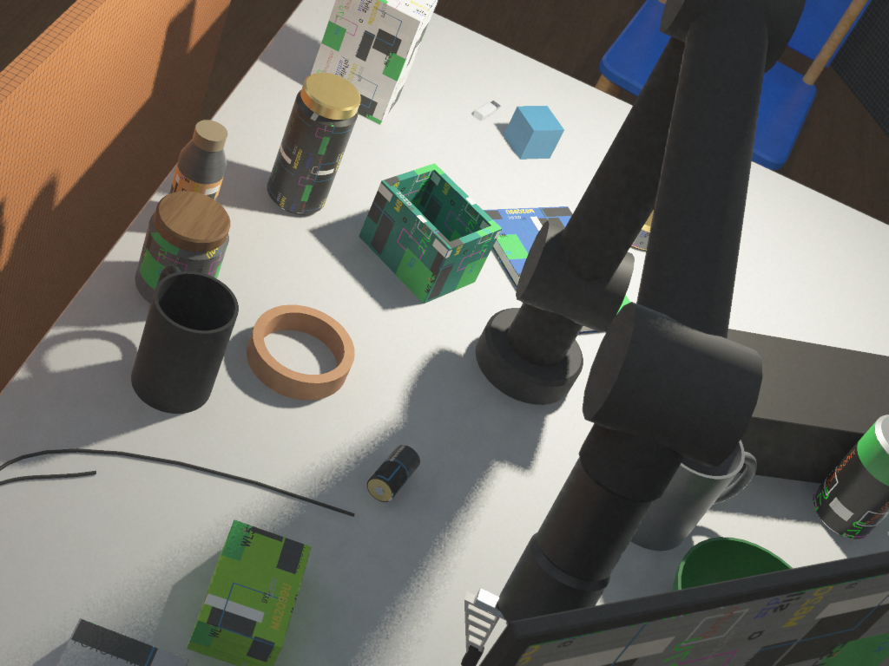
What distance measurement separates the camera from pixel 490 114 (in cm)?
162.4

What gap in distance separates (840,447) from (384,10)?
65.8 cm

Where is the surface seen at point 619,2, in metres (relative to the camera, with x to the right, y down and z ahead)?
(0.523, -0.990, 4.025)

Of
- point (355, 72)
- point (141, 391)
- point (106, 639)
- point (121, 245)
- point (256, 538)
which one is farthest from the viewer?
point (355, 72)

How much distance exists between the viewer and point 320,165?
133.1 centimetres

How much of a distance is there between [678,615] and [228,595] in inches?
19.59

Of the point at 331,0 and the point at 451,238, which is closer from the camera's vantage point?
the point at 451,238

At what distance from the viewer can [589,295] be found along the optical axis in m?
1.218

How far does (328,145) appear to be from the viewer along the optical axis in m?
1.314

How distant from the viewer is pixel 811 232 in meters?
1.694

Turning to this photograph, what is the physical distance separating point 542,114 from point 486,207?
0.533ft

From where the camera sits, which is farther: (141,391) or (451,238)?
(451,238)

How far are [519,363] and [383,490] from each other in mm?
215

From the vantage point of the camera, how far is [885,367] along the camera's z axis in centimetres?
140.5

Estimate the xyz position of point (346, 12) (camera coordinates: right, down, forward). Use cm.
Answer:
(-10.6, -34.9, 146.3)

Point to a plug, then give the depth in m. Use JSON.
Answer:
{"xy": [486, 110], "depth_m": 1.615}

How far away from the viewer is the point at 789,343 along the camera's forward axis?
1.376 meters

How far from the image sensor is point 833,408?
1.326m

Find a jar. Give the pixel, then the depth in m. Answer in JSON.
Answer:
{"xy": [313, 143], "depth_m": 1.311}
